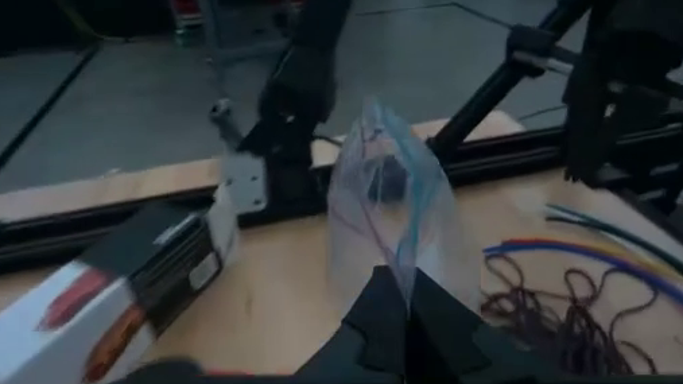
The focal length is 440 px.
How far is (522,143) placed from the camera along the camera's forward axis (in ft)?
1.836

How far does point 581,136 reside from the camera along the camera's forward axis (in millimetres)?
326

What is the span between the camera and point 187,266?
1.264ft

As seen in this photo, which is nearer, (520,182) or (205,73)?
(520,182)

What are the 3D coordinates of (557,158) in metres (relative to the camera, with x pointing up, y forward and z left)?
(0.042, 0.536, -0.272)

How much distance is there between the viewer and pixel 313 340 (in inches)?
13.88

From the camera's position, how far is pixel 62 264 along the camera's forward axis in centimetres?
46.3

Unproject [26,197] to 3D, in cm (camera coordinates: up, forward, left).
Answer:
(-0.8, 57.8, 40.4)

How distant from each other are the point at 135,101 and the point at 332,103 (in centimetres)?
291.7

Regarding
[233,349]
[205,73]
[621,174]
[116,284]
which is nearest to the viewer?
[116,284]

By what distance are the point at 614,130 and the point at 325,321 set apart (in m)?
0.274

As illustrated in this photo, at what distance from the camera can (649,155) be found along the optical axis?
54.8cm

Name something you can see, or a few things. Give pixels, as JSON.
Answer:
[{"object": "clear plastic bag", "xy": [392, 214]}]

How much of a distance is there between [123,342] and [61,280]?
0.064 meters

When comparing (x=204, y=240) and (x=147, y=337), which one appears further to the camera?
(x=204, y=240)

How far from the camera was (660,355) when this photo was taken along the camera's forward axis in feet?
1.013

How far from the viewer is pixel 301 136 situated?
44.0cm

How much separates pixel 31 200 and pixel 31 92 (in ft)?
10.812
